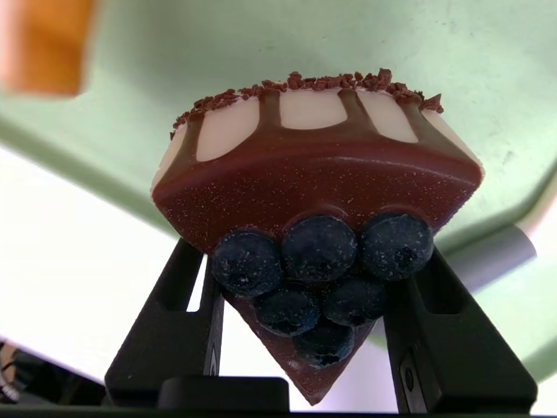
What's the distance to the chocolate cake slice at (316, 175) from the camera position?
[A] 0.053m
[B] 0.080m
[C] 0.181m
[D] 0.121m
Answer:
B
the depth at pixel (28, 42)?
[A] 0.079m
[B] 0.124m
[C] 0.050m
[D] 0.196m
Answer:
A
Estimate how far from the lens pixel (460, 71) is.
[A] 0.037m
[B] 0.076m
[C] 0.158m
Answer:
C
I need to know which of pixel (62, 145) and pixel (414, 258) is farther from the camera.
[A] pixel (62, 145)
[B] pixel (414, 258)
Answer:
A
camera to pixel (292, 197) longer than camera to pixel (507, 68)?
[A] Yes
[B] No
Answer:
B
Pixel (299, 67) is how far from the camera?
[A] 0.327m
[B] 0.671m
[C] 1.378m
[D] 0.159m
Answer:
D
